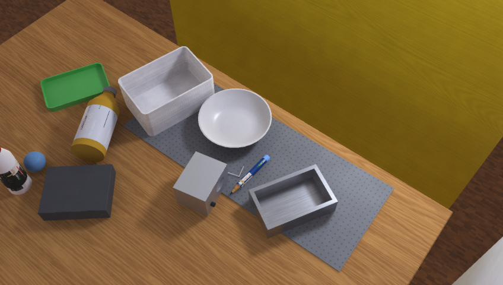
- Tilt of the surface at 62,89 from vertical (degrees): 90
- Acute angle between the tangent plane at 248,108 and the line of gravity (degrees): 55
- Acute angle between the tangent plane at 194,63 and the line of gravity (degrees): 0
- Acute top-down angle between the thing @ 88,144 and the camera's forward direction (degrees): 7
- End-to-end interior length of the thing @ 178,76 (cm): 16.9
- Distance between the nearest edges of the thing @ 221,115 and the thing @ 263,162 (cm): 3.4
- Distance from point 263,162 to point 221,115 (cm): 15.8
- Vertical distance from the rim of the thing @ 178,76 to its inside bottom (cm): 7.7
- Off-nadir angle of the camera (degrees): 34
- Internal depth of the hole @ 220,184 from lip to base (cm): 0.3
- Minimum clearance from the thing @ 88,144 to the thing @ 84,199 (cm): 2.2
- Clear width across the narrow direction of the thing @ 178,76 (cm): 11.6
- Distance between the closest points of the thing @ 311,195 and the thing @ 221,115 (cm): 9.7
